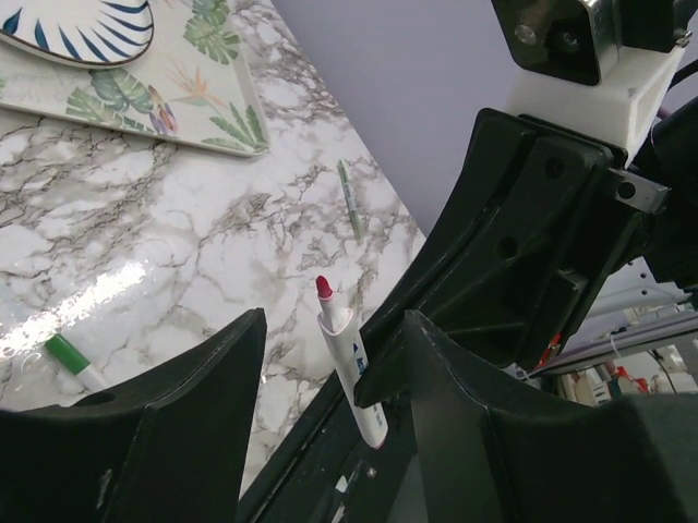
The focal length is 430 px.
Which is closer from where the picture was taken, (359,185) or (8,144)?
(8,144)

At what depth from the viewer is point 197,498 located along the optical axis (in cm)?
8.7

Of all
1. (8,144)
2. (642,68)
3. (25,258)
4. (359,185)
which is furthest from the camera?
(359,185)

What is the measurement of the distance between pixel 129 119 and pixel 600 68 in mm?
403

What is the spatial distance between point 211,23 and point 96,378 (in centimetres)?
47.8

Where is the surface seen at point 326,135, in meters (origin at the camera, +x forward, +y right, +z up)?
(0.676, -0.040, 0.208)

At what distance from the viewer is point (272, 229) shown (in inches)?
19.75

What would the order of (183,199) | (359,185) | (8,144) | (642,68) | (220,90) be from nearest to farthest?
(642,68) < (8,144) < (183,199) < (220,90) < (359,185)

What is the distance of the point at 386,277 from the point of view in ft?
2.104

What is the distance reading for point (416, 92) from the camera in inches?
28.82

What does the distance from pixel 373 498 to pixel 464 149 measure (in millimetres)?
562

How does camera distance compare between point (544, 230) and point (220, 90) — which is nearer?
point (544, 230)

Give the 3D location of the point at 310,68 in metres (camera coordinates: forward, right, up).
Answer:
(0.721, -0.071, 0.337)

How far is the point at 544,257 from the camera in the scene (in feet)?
0.549

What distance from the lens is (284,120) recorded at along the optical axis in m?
0.606

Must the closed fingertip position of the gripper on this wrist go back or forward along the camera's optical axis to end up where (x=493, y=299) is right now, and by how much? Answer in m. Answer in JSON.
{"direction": "forward", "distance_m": 0.032}

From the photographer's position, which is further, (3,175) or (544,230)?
(3,175)

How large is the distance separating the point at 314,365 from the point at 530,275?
0.332 metres

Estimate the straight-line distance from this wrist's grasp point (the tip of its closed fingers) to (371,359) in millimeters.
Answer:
31

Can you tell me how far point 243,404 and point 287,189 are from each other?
0.455 meters

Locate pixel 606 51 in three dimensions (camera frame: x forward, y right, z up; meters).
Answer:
(0.145, 0.087, 0.074)

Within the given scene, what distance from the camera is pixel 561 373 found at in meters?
0.820

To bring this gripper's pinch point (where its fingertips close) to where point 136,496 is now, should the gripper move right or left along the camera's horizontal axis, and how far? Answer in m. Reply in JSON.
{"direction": "left", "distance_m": 0.027}

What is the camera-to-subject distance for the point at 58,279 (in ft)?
1.028

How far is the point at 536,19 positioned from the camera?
14.8cm

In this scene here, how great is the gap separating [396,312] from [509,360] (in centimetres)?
6.3

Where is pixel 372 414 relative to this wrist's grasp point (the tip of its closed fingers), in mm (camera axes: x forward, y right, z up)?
(32, 15, -44)
